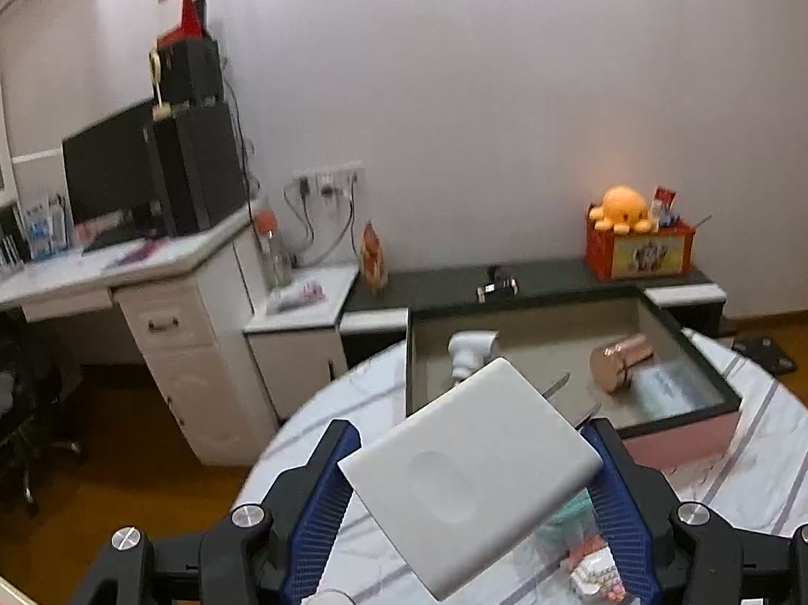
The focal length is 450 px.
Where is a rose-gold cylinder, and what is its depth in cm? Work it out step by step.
Position in the image: (611, 362)
Edge pixels: (592, 376), (651, 345)
Size in pixels = √((651 − 592)² + (376 − 345)²) = 67 px
Real size ≈ 6.7 cm
Depth = focal length × real size / size in pixels = 450 × 6.7 / 67 = 45.0 cm
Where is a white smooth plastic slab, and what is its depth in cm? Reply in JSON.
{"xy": [482, 463], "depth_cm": 9.1}
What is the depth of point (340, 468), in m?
0.10
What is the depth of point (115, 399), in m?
1.60
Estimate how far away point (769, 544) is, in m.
0.06
